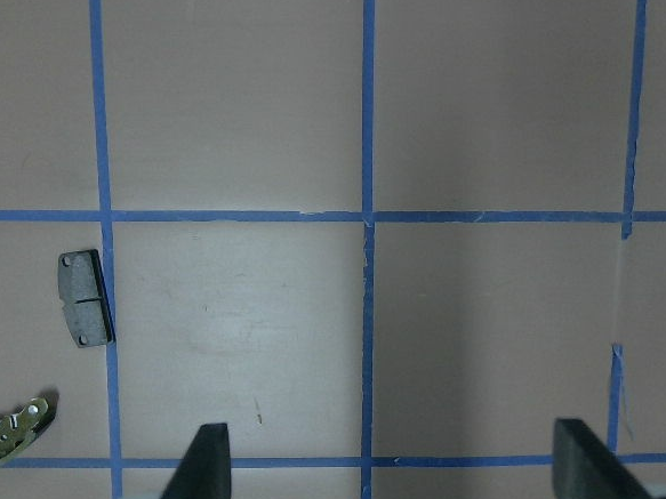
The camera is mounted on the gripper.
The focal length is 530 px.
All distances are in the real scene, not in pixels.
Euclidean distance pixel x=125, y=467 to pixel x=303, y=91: 16 in
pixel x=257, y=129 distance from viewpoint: 19 in
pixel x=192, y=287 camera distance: 19 in
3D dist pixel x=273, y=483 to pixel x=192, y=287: 8 in
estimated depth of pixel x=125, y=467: 20 in
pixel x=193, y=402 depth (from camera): 20 in
